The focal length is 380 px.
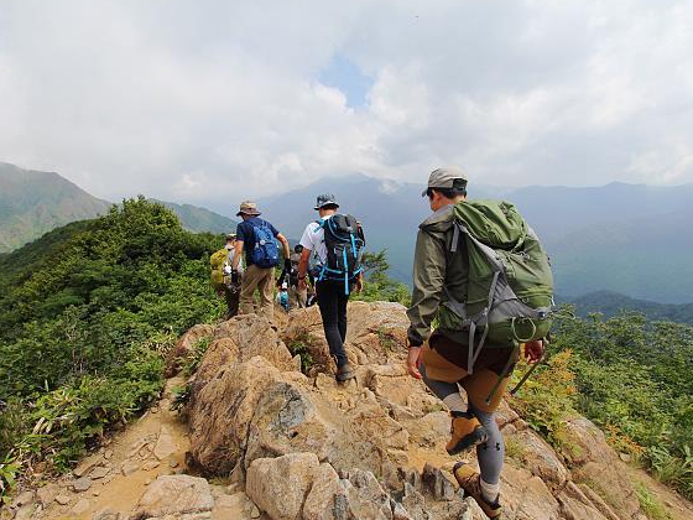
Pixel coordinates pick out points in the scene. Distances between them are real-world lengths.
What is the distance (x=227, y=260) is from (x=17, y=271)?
36716 mm

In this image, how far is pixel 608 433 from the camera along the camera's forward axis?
7.34 metres

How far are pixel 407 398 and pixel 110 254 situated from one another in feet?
55.0

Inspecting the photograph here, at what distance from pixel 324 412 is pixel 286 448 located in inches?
22.8

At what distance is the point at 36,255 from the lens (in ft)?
121

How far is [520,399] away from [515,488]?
238 centimetres

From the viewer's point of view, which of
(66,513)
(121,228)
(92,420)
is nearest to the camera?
(66,513)

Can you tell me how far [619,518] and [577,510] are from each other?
100 cm

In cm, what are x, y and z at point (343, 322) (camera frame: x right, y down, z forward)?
(-6, 94, 572)

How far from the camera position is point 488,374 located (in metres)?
2.99

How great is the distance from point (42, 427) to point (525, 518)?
5.06 metres

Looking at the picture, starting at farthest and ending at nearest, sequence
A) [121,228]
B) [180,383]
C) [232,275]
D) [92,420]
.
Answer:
[121,228], [232,275], [180,383], [92,420]

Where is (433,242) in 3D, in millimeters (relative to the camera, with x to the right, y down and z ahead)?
(629, -130, 2820)

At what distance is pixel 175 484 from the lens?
3072 millimetres

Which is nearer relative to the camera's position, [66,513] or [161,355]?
[66,513]

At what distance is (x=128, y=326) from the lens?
7466 millimetres

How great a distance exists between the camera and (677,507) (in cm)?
606

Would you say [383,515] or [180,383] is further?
[180,383]

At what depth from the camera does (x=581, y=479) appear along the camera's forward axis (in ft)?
16.1

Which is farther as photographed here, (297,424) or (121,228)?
(121,228)

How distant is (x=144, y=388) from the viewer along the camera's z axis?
190 inches

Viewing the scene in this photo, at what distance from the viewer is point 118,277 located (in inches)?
543

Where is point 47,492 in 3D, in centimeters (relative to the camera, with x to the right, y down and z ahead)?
(-292, 227, 352)
